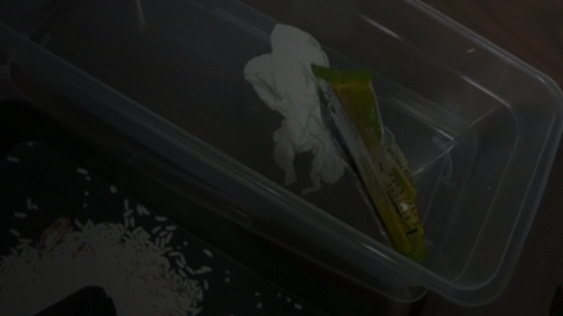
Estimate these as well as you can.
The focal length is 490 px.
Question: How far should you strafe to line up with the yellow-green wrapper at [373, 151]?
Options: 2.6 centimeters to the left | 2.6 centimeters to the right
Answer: 2.6 centimeters to the right

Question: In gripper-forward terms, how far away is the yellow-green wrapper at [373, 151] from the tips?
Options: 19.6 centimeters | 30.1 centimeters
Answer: 19.6 centimeters

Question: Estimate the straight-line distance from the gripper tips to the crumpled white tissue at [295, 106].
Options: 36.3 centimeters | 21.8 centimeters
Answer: 21.8 centimeters

